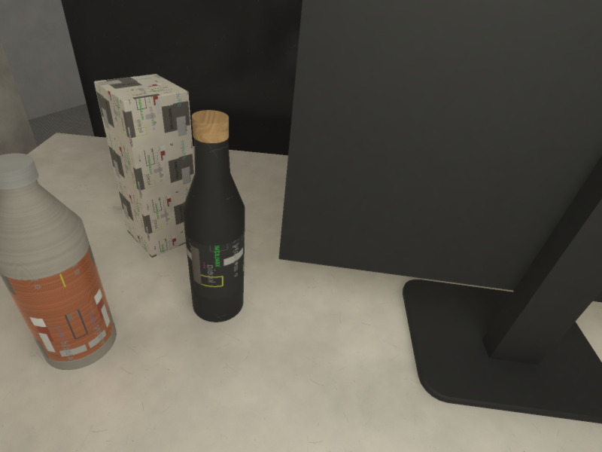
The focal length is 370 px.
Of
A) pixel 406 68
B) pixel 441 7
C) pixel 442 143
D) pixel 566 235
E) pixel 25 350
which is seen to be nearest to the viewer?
pixel 441 7

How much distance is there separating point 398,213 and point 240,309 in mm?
219

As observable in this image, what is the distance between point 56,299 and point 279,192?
40.9 centimetres

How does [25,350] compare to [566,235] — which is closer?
[566,235]

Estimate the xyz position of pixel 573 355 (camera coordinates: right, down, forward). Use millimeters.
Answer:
(315, 150, 425)

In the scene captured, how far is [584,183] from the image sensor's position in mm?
304

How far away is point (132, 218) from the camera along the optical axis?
1.612ft

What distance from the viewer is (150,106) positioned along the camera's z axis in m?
0.390

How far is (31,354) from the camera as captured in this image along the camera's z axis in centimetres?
36.8

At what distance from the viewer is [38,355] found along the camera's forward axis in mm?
368

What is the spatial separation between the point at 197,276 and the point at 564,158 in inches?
13.71

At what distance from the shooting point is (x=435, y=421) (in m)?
0.357

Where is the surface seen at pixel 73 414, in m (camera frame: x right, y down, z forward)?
(-0.203, 0.168, 0.327)

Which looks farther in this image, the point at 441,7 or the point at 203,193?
the point at 203,193

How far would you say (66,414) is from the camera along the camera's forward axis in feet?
1.071

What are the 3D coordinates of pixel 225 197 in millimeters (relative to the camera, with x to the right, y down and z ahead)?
(-69, -26, 337)

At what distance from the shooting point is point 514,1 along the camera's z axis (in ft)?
0.773

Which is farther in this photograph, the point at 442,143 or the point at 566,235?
the point at 566,235

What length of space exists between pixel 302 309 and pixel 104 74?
29.18 inches

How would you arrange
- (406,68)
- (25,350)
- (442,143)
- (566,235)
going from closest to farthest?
(406,68) < (442,143) < (566,235) < (25,350)

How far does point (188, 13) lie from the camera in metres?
0.763

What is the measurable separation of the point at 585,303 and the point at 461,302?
0.142m

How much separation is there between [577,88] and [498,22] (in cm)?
7.9
